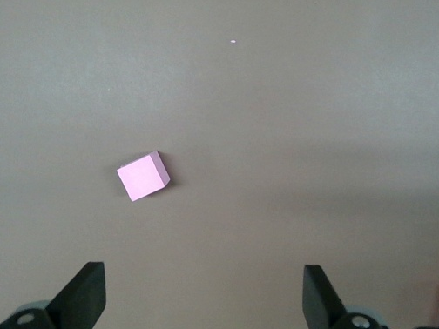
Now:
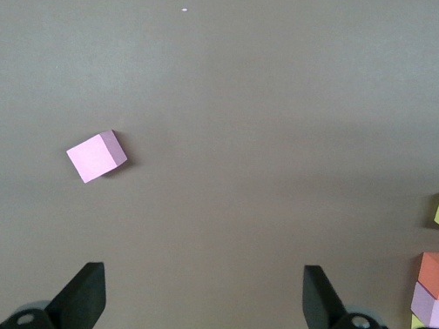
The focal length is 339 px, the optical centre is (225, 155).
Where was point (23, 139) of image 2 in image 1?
[71, 156]
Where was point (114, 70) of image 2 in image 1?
[163, 94]
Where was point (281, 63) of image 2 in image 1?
[321, 93]
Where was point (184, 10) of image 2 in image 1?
[232, 41]
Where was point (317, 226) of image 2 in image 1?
[349, 250]
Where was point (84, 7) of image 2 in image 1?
[139, 35]
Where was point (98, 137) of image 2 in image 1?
[148, 157]
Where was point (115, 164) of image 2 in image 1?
[162, 184]
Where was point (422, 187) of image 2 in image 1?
out of view
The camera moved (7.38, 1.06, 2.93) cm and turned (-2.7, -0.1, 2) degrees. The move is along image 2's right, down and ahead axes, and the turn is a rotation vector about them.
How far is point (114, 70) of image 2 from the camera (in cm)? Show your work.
Same point in image 1: (163, 94)
Lens distortion: small
Corrected for the turn = (163, 94) rotated by (2.7, 0.1, -2) degrees = (161, 80)
Shift in x = 161 - 114 = 47 px
Pixels from centre = 161 - 225 = -64 px
Depth = (focal length * move right - pixels from centre * move ahead) / shift = (339 * 7.38 - (-64) * 2.93) / 47 = (2501.82 - (-187.52)) / 47 = 2689.34 / 47 = 57.2 cm
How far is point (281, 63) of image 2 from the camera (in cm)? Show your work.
Same point in image 1: (321, 93)
Lens distortion: small
Corrected for the turn = (321, 93) rotated by (2.7, 0.1, -2) degrees = (320, 73)
Shift in x = 320 - 281 = 39 px
Pixels from centre = 320 - 225 = 95 px
Depth = (focal length * move right - pixels from centre * move ahead) / shift = (339 * 7.38 - 95 * 2.93) / 39 = (2501.82 - 278.35) / 39 = 2223.47 / 39 = 57.0 cm
